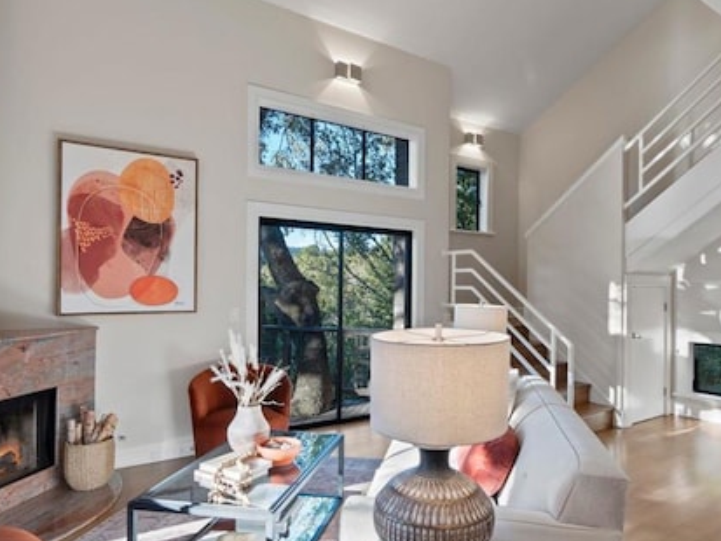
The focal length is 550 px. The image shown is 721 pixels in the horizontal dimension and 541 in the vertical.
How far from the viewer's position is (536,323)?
6362 millimetres

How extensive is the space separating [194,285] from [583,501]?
337cm

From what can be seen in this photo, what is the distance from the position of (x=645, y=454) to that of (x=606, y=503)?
315 centimetres

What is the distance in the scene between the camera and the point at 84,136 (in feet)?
13.0

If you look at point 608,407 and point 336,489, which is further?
point 608,407

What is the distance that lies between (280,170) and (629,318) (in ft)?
12.1

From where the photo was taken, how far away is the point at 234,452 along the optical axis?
283 centimetres

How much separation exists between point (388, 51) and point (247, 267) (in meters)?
2.58

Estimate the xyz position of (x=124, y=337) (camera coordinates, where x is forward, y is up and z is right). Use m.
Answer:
(4.10, -0.49, -1.70)

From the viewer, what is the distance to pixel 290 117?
196 inches

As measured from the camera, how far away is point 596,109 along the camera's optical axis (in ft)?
21.3

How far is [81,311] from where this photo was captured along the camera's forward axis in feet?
12.9

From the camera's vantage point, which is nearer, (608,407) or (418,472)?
(418,472)

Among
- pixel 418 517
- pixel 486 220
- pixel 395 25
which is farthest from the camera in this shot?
pixel 486 220

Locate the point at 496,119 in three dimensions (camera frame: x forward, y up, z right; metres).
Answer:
(6.95, 1.94, 1.77)

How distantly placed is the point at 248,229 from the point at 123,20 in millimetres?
1730

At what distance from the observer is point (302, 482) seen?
2653 mm

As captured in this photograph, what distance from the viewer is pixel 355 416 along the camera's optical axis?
5.35 metres

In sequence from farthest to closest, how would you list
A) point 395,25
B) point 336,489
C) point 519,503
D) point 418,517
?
point 395,25, point 336,489, point 519,503, point 418,517

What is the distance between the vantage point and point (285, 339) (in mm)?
4956

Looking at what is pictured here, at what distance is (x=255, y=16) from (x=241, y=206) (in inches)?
62.1

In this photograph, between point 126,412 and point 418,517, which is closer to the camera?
point 418,517

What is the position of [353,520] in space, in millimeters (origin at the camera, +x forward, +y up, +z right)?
(2018, -934, -22)
